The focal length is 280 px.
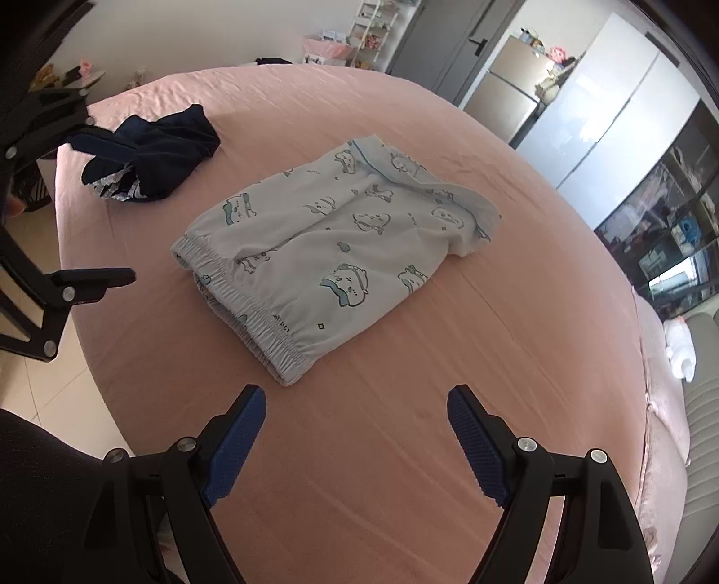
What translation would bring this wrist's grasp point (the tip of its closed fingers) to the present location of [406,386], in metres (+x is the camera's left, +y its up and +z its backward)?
(-0.036, -0.024, -0.094)

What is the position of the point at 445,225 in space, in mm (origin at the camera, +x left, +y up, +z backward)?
(-93, 98, -289)

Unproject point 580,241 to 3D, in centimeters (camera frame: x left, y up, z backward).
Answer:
(-67.4, 22.3, -63.7)

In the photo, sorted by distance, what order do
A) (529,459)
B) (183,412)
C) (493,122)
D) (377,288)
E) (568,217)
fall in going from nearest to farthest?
(529,459) → (183,412) → (377,288) → (568,217) → (493,122)

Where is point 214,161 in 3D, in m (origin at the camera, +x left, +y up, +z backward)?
(0.193, 0.200, -0.286)

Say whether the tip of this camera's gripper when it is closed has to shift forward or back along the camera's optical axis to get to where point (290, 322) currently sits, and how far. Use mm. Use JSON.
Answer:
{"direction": "forward", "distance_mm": 61}

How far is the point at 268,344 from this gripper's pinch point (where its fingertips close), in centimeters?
8.1

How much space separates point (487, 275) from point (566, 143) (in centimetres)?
166.3

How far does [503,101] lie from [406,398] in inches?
80.89

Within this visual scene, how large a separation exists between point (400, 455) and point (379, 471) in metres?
0.02

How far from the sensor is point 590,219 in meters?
1.25

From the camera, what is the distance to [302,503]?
0.15 meters

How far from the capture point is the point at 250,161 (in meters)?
0.31

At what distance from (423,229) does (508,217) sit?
0.31m

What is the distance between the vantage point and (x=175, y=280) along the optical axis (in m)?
0.20

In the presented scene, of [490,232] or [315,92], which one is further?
[315,92]

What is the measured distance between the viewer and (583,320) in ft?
1.31

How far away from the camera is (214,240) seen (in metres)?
0.19

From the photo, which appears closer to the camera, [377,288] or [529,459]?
[529,459]

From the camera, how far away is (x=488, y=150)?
702 mm

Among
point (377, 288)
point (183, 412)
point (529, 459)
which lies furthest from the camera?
point (377, 288)

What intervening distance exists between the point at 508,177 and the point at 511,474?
0.79m

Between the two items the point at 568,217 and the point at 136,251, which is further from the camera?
the point at 568,217

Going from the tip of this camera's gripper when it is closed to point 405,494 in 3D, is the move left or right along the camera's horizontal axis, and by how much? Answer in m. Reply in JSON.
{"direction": "right", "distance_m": 0.032}

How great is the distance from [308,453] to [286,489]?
3.1cm

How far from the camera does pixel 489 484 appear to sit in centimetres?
6.9

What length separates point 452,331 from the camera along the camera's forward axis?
271 mm
